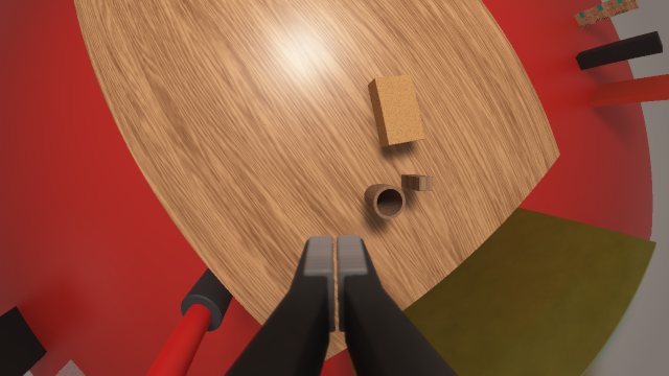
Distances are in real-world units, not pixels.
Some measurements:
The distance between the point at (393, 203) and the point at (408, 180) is 5.0 cm.
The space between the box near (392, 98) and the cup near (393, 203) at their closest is 6.3 cm.
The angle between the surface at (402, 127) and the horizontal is 0°.
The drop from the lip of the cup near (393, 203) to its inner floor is 7.4 cm.
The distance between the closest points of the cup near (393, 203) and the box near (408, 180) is 2.7 cm.
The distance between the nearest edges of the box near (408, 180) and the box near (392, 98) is 5.7 cm.
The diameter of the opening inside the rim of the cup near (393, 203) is 4.2 cm.
